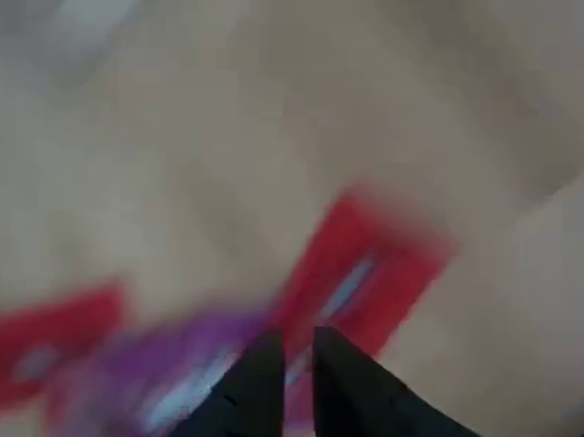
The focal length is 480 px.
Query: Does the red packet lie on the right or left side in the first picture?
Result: left
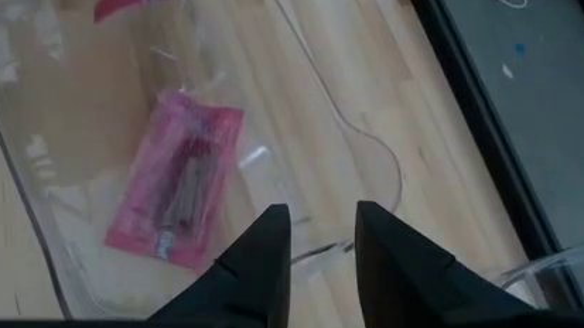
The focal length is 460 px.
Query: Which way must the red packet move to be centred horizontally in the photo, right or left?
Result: right
